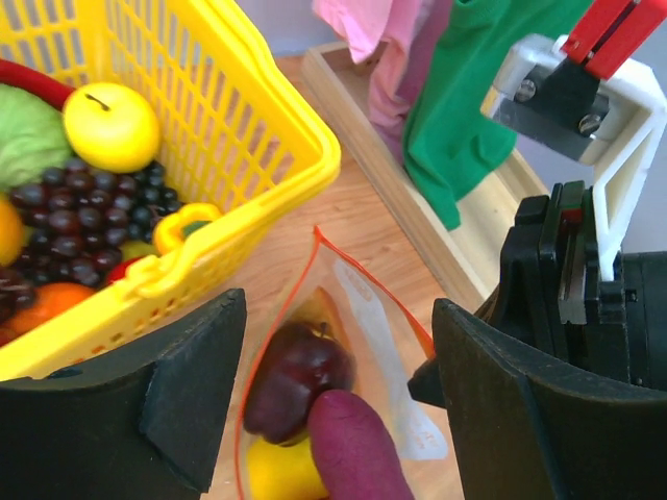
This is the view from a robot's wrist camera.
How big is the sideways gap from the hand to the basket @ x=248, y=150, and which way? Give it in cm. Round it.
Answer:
Left 8 centimetres.
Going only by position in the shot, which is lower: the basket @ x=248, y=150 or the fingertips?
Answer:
The fingertips.
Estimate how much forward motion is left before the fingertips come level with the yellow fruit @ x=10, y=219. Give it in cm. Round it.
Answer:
~14 centimetres.
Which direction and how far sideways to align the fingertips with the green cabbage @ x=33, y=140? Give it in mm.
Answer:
Left 271 millimetres.
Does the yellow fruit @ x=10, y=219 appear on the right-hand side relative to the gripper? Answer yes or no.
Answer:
No.
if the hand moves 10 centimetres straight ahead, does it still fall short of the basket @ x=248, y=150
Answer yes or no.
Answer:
Yes.
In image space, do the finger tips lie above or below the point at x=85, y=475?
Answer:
Above.
